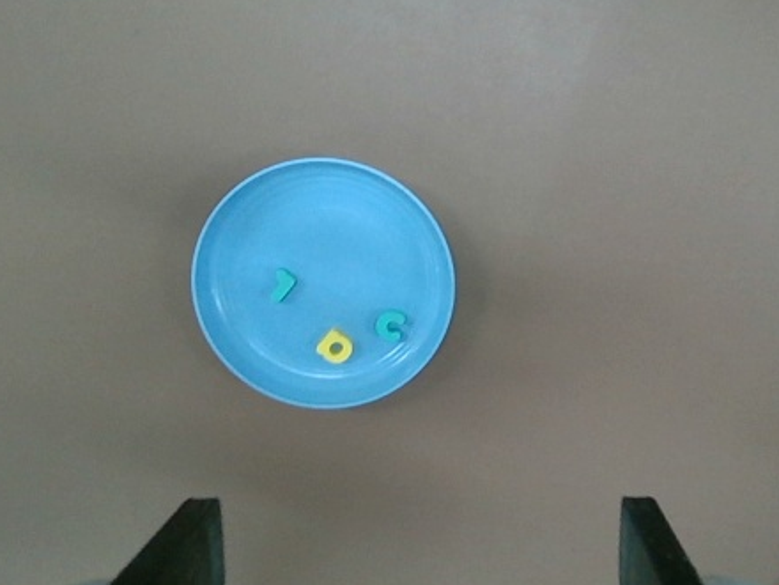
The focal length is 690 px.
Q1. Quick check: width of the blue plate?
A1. Approximately 19.8 cm.

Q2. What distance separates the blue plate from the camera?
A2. It's about 53.7 cm away.

